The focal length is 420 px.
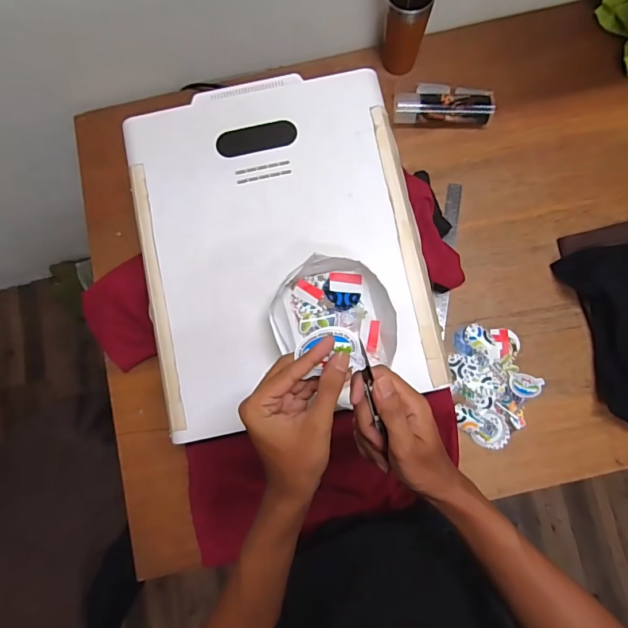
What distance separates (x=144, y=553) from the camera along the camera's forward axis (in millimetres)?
691

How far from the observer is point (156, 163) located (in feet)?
2.12

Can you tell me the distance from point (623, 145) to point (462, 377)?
1.780 ft

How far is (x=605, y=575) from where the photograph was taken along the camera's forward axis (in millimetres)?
1371

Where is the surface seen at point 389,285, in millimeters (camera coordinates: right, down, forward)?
(109, -38, 597)

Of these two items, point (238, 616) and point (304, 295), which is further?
point (304, 295)

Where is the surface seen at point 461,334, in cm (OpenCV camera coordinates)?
(26.9, 4.0, 74.8)

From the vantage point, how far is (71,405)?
982 millimetres

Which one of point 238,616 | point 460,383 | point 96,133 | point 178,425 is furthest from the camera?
point 96,133

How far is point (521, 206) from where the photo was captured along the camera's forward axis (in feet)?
2.60

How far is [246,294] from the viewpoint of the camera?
0.61 meters

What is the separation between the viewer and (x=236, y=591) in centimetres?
34.4

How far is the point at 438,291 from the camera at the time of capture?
764 mm

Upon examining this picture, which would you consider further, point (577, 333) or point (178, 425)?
point (577, 333)

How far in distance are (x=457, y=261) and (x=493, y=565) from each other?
531 mm

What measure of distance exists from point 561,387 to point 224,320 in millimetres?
601

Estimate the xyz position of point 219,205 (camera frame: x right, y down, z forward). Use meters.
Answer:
(-0.139, -0.158, 0.632)

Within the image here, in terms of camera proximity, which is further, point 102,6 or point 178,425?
point 102,6

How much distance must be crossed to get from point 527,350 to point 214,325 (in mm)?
549

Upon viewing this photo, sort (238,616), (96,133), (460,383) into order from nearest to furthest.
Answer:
(238,616) → (460,383) → (96,133)

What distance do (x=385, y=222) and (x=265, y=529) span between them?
0.44 meters

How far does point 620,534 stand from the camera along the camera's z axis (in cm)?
139.5

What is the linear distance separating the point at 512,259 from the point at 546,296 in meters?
0.09
